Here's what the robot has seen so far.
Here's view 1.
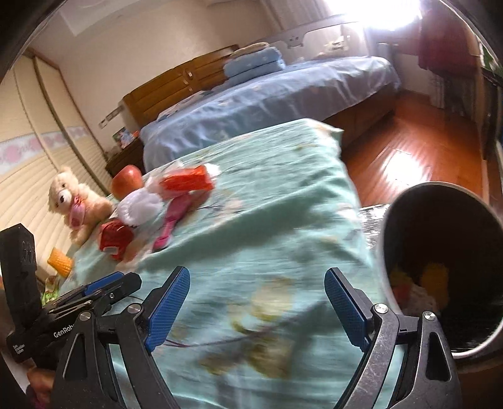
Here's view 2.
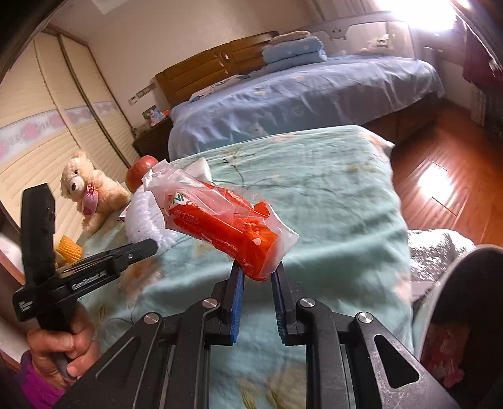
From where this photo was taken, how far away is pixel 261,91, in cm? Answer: ~50.5 cm
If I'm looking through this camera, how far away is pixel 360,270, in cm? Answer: ~12.2 cm
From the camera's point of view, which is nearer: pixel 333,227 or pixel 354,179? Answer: Pixel 333,227
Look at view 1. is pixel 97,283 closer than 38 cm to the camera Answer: Yep
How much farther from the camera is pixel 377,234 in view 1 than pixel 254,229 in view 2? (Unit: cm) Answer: 4.4 cm
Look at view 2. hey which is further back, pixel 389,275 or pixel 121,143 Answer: Pixel 121,143
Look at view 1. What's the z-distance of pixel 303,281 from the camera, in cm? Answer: ~13.5 cm
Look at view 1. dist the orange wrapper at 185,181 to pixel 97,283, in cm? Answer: ~18.5 cm
